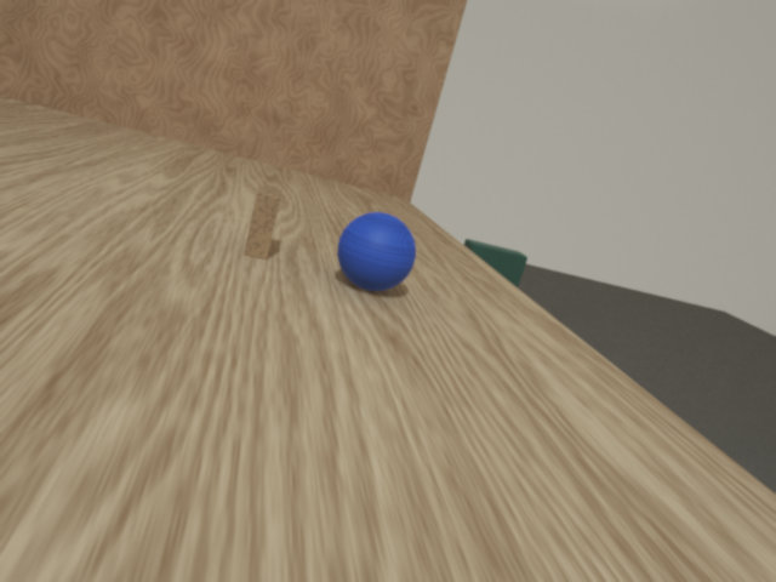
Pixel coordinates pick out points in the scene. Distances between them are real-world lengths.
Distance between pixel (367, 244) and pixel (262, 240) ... 4 inches
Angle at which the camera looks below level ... 14°
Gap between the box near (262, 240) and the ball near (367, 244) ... 2 inches
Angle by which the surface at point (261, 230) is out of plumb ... 0°
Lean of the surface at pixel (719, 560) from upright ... 90°
